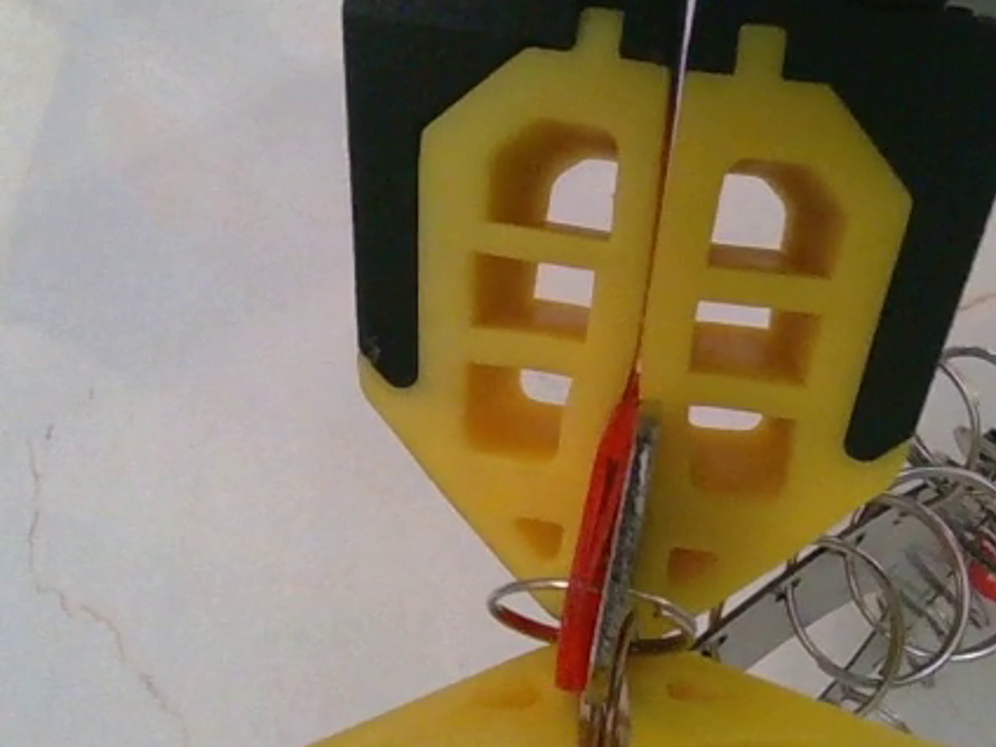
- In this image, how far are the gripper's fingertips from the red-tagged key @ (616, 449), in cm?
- It measures 2.8 centimetres.
